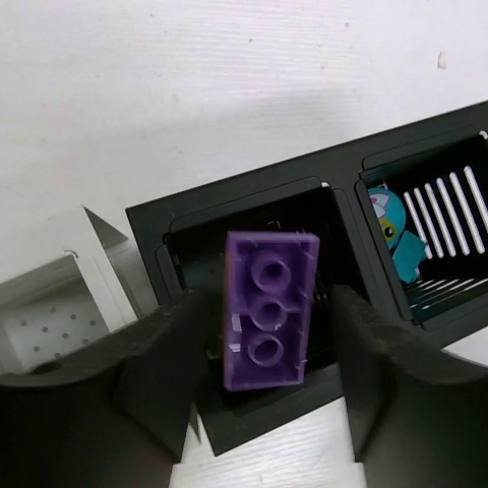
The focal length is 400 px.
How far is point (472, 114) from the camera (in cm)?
20.1
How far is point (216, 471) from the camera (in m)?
0.280
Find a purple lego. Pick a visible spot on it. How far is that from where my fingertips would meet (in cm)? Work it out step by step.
Where the fingertips would meet: pixel (266, 293), depth ≈ 14.9 cm
Purple lego: pixel (257, 340), depth ≈ 13.7 cm
Forward = object depth − fingertip depth = 13.7 − 14.9 = -1.2 cm
Right of the fingertips ≈ -0.3 cm
Down from the fingertips ≈ 1.5 cm
Total distance = √(forward² + right² + down²) = √((-1.2)² + (-0.3)² + 1.5²) = 1.9 cm
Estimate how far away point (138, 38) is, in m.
0.295
